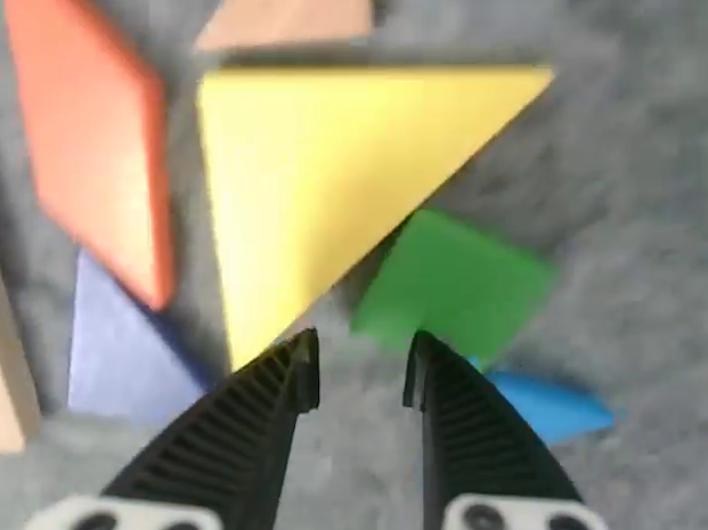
**How far does the camera sit from the yellow triangle at (326, 179)? Give it in cm.**
10.3 cm

**Calculate the distance from the yellow triangle at (326, 179) to the point at (17, 323). Give it in cm.**
9.2 cm

**Tell me how far into the scene the point at (17, 323) sits, measured from the camera. Give it in cm.**
13.3 cm

